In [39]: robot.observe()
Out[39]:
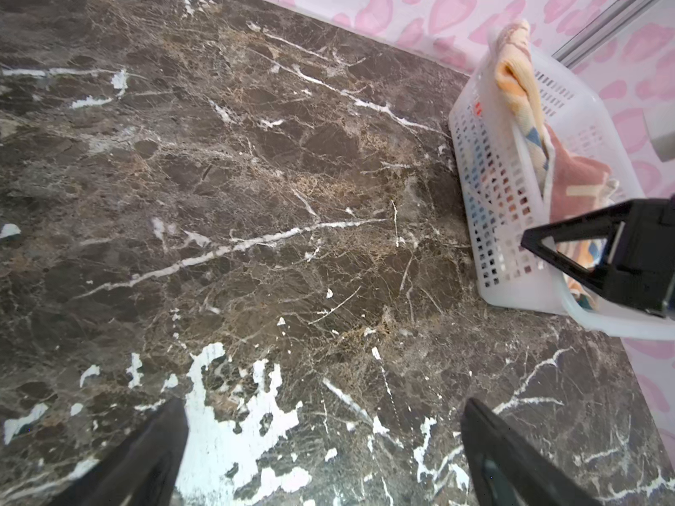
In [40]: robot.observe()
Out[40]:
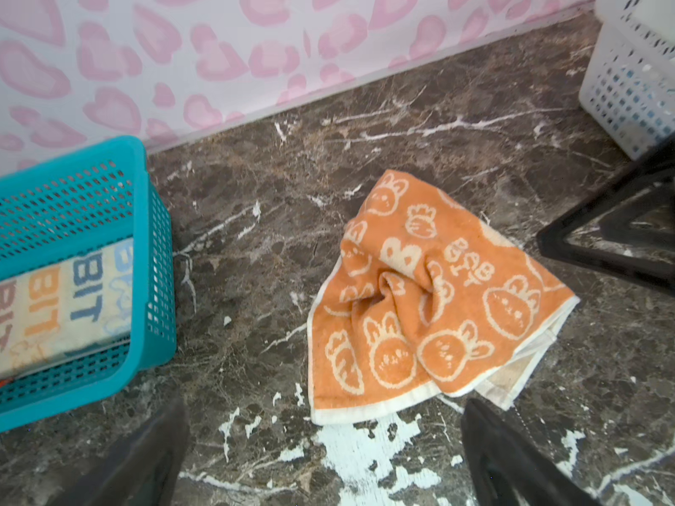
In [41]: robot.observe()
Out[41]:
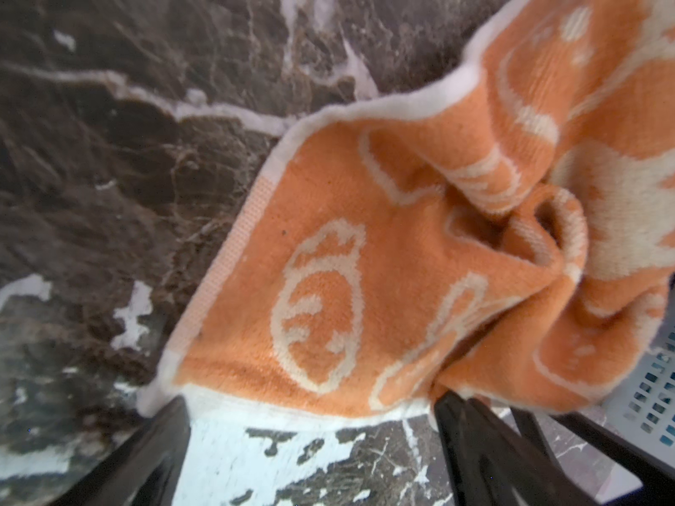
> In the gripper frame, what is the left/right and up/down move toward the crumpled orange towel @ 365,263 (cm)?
right: 2, then up: 4
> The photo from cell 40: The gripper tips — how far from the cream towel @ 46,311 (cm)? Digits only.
43
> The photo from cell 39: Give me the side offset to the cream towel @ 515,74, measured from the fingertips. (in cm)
right: 20
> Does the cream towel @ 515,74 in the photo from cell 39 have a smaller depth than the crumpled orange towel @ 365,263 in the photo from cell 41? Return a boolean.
false
